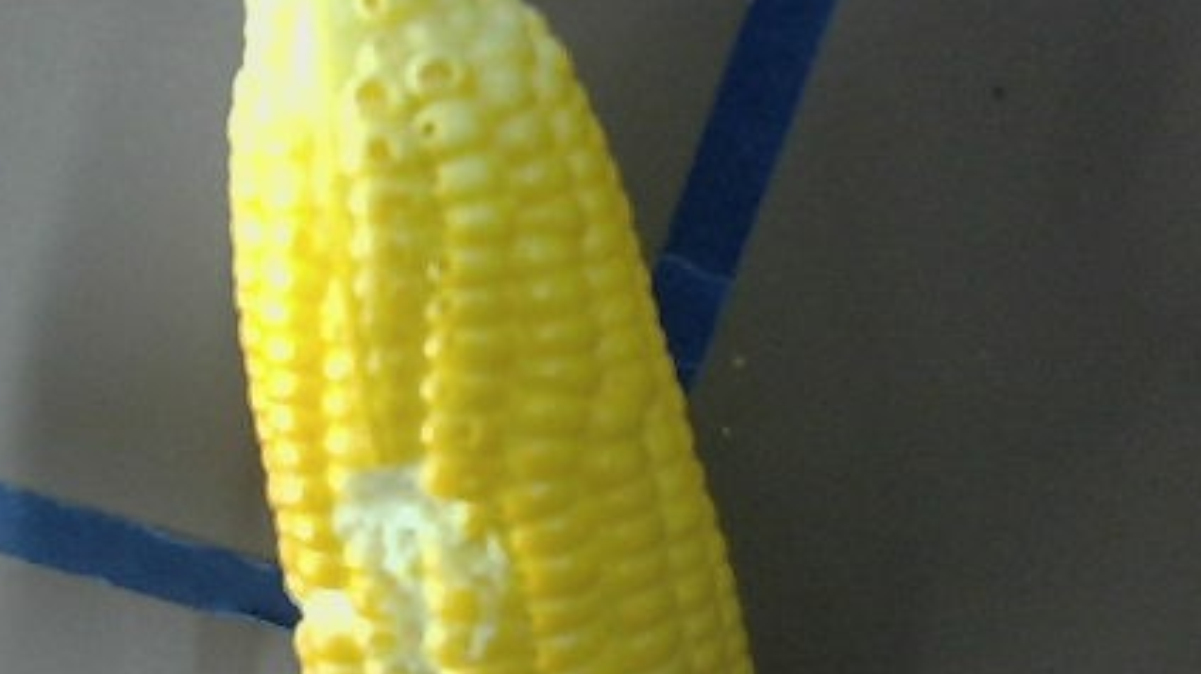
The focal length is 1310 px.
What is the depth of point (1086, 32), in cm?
16.2
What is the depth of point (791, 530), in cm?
17.9
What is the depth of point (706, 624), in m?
0.139
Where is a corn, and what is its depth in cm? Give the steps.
Pixel: (482, 567)
Edge pixels: (256, 434), (663, 346)
Apparent size = √((663 − 256)² + (434 − 346)²) = 416 px
Actual size ≈ 4.4 cm
Depth = focal length × actual size ÷ apparent size = 1310 × 4.4 ÷ 416 = 13.9 cm
